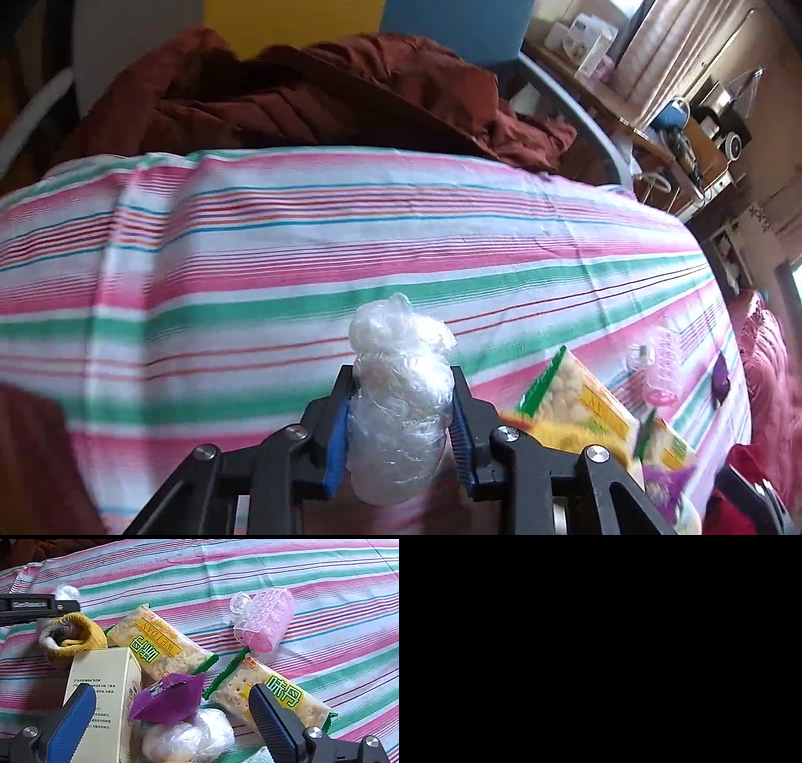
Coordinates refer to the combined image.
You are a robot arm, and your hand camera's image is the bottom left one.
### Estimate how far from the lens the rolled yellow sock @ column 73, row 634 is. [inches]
about 7.5 inches

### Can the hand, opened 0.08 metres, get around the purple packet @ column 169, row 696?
yep

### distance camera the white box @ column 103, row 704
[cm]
about 15.2 centimetres

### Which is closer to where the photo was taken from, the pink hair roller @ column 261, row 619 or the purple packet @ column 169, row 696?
the purple packet

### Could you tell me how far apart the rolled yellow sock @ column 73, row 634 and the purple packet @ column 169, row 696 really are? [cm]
about 10.5 centimetres

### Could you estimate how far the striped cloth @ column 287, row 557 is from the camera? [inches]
about 11.3 inches

